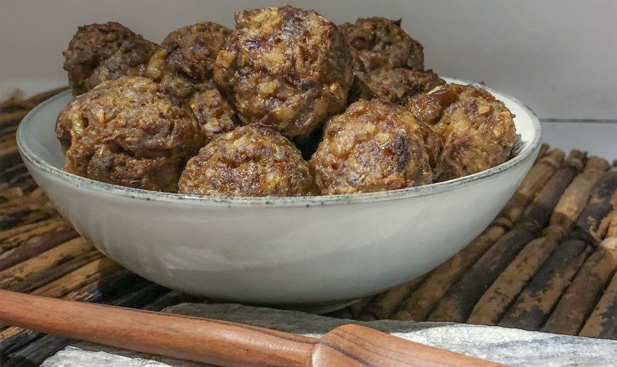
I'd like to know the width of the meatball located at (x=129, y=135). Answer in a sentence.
The true width of the meatball located at (x=129, y=135) is 4.8 centimetres.
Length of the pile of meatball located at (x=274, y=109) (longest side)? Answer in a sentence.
Lengthwise, the pile of meatball located at (x=274, y=109) comes in at around 14.8 centimetres.
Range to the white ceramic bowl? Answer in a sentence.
From the viewpoint of this photo, the white ceramic bowl is 26.8 centimetres away.
